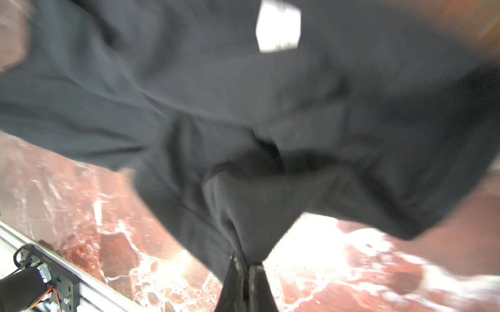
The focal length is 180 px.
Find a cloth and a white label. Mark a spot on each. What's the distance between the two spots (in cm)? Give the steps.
Cloth: at (351, 127), depth ≈ 12.4 cm
White label: at (283, 23), depth ≈ 12.5 cm
Offset in the image plane ≈ 8.5 cm
Depth offset = 12.5 - 12.4 = 0.1 cm
Total distance = √(offset in the image plane² + depth offset²) = √(8.5² + 0.1²) = 8.5 cm
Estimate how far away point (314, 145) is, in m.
0.132
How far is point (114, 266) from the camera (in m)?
0.277
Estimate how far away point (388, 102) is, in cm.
11.6
